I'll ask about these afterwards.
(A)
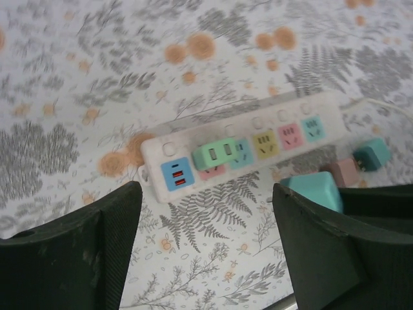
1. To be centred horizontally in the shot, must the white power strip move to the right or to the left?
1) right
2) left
2
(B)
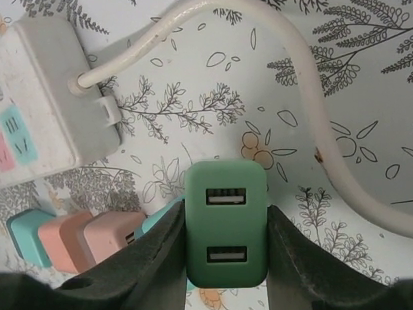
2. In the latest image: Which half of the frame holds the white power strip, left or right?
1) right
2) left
2
